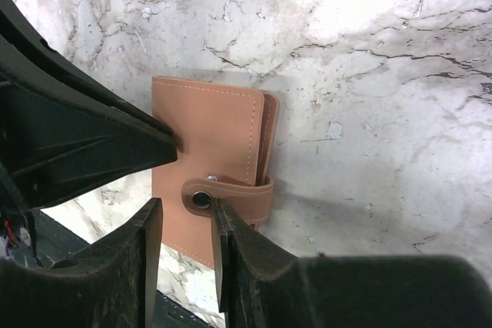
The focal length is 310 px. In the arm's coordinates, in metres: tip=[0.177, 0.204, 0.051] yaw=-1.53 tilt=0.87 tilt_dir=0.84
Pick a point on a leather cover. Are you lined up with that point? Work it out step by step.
Leather cover: pixel (220, 117)
Where the gripper would land if it went straight down: (203, 195)
Error right in the picture ≈ 0.003 m
Error up in the picture ≈ 0.039 m
Picture right, in the arm's axes = (cos(yaw), sin(yaw)) = (cos(-1.53), sin(-1.53)) = (0.041, -0.999)
Picture up, in the arm's axes = (-sin(yaw), cos(yaw)) = (0.999, 0.041)
Move = error right × picture right + error up × picture up = 0.003 × (0.041, -0.999) + 0.039 × (0.999, 0.041) = (0.039, -0.001) m
Goal = tip + move = (0.177, 0.204) + (0.039, -0.001) = (0.216, 0.203) m
Length of the move = √(0.039² + (-0.001)²) = 0.039 m
Lined up (within 0.02 m)? 0.039 ≥ 0.02, so no
